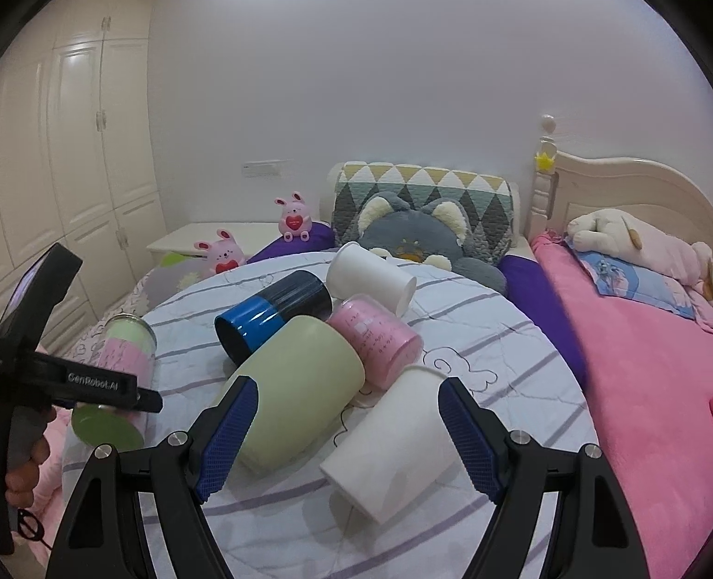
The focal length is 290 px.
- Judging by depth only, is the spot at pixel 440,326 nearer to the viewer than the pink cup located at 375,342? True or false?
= false
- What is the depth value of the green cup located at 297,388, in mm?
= 161
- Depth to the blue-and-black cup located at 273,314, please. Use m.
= 0.239
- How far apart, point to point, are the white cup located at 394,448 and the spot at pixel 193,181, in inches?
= 70.3
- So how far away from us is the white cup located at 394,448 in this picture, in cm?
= 12.9
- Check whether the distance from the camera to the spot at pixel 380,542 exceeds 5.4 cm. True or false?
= true
